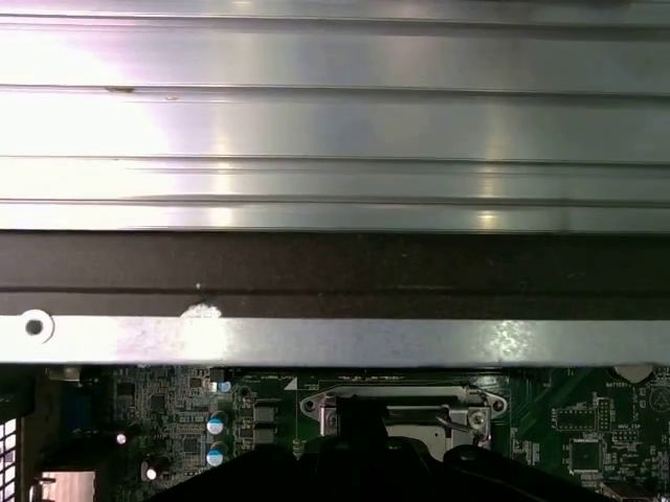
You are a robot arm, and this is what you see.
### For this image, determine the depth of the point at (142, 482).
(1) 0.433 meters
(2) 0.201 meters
2

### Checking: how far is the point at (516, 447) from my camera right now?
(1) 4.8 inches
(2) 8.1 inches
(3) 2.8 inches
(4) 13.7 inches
2

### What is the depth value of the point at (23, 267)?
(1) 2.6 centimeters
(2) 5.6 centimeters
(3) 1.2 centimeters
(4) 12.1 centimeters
2

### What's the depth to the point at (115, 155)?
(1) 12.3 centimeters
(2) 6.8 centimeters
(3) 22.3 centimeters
3

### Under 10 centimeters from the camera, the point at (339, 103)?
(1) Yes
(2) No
2

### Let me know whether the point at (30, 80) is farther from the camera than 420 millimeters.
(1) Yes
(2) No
2

